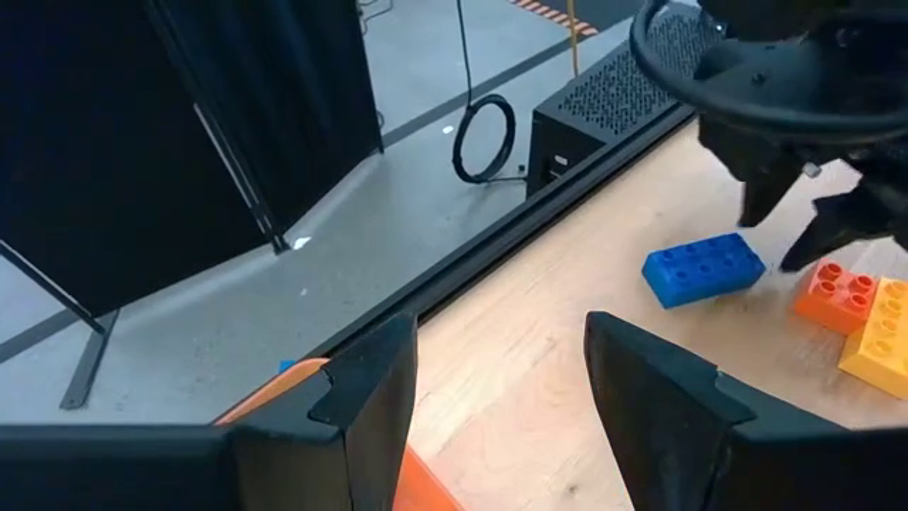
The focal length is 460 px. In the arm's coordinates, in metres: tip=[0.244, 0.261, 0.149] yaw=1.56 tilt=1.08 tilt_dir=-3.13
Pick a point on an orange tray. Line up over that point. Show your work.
Orange tray: at (420, 488)
Where the gripper would land: (490, 508)
Error right in the image ≈ -0.029 m
Error up in the image ≈ -0.003 m
Image right, in the arm's axes = (cos(yaw), sin(yaw)) = (cos(1.56), sin(1.56)) = (0.011, 1.000)
Image up, in the arm's axes = (-sin(yaw), cos(yaw)) = (-1.000, 0.011)
Move = error right * image right + error up * image up = -0.029 * (0.011, 1.000) + (-0.003) * (-1.000, 0.011) = (0.003, -0.029) m
Goal = tip + move = (0.244, 0.261) + (0.003, -0.029) = (0.247, 0.232) m
Distance to move = sqrt(0.003^2 + (-0.029)^2) = 0.029 m
Lined up before moving (within 0.02 m)? 0.029 >= 0.02, so no
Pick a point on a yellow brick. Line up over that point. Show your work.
Yellow brick: at (874, 354)
Where the gripper would land: (490, 508)
Error right in the image ≈ 0.207 m
Error up in the image ≈ 0.066 m
Image right, in the arm's axes = (cos(yaw), sin(yaw)) = (cos(1.56), sin(1.56)) = (0.011, 1.000)
Image up, in the arm's axes = (-sin(yaw), cos(yaw)) = (-1.000, 0.011)
Move = error right * image right + error up * image up = 0.207 * (0.011, 1.000) + 0.066 * (-1.000, 0.011) = (-0.064, 0.208) m
Goal = tip + move = (0.244, 0.261) + (-0.064, 0.208) = (0.180, 0.469) m
Distance to move = sqrt((-0.064)^2 + 0.208^2) = 0.218 m
Lined up before moving (within 0.02 m)? 0.218 >= 0.02, so no
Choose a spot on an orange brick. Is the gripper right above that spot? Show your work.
Orange brick: at (837, 291)
Where the gripper would land: (490, 508)
Error right in the image ≈ 0.209 m
Error up in the image ≈ 0.106 m
Image right, in the arm's axes = (cos(yaw), sin(yaw)) = (cos(1.56), sin(1.56)) = (0.011, 1.000)
Image up, in the arm's axes = (-sin(yaw), cos(yaw)) = (-1.000, 0.011)
Move = error right * image right + error up * image up = 0.209 * (0.011, 1.000) + 0.106 * (-1.000, 0.011) = (-0.104, 0.210) m
Goal = tip + move = (0.244, 0.261) + (-0.104, 0.210) = (0.140, 0.471) m
Distance to move = sqrt((-0.104)^2 + 0.210^2) = 0.234 m
Lined up (within 0.02 m)? 0.234 >= 0.02, so no
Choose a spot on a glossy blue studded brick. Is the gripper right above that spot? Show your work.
Glossy blue studded brick: at (707, 268)
Where the gripper would land: (490, 508)
Error right in the image ≈ 0.138 m
Error up in the image ≈ 0.124 m
Image right, in the arm's axes = (cos(yaw), sin(yaw)) = (cos(1.56), sin(1.56)) = (0.011, 1.000)
Image up, in the arm's axes = (-sin(yaw), cos(yaw)) = (-1.000, 0.011)
Move = error right * image right + error up * image up = 0.138 * (0.011, 1.000) + 0.124 * (-1.000, 0.011) = (-0.122, 0.139) m
Goal = tip + move = (0.244, 0.261) + (-0.122, 0.139) = (0.122, 0.400) m
Distance to move = sqrt((-0.122)^2 + 0.139^2) = 0.185 m
Lined up (within 0.02 m)? 0.185 >= 0.02, so no
